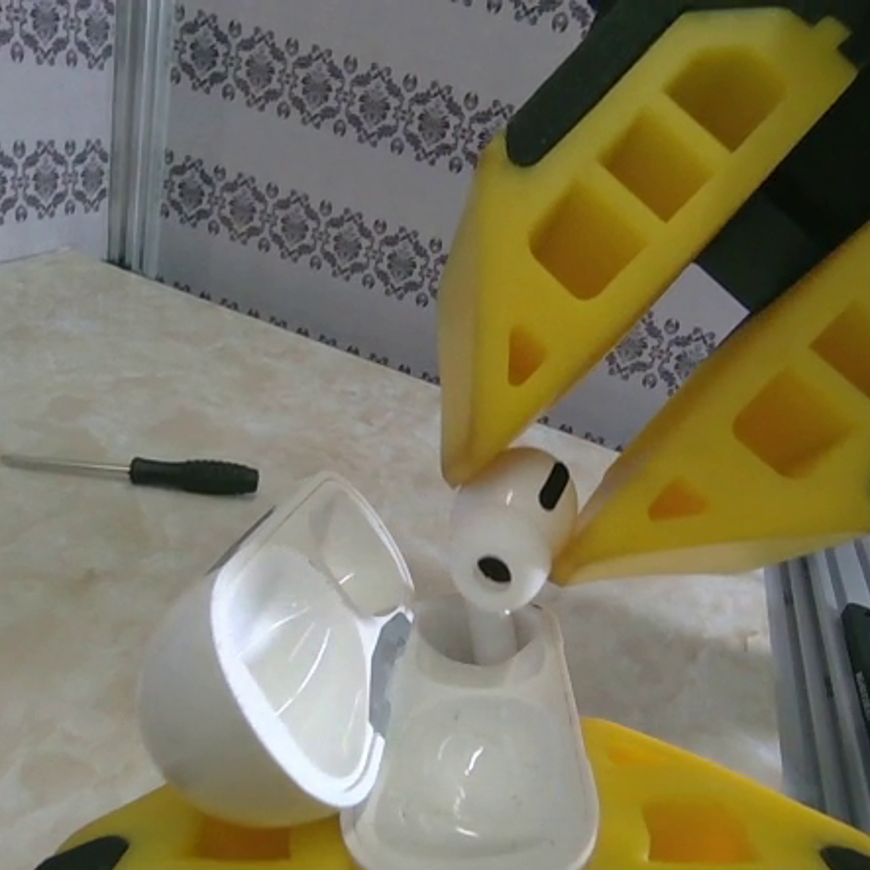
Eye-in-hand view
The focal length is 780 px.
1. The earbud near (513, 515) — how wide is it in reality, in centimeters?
Approximately 1.3 centimeters.
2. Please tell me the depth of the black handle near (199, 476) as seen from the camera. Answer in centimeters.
About 46.4 centimeters from the camera.
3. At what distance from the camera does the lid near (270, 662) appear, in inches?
Around 2.5 inches.
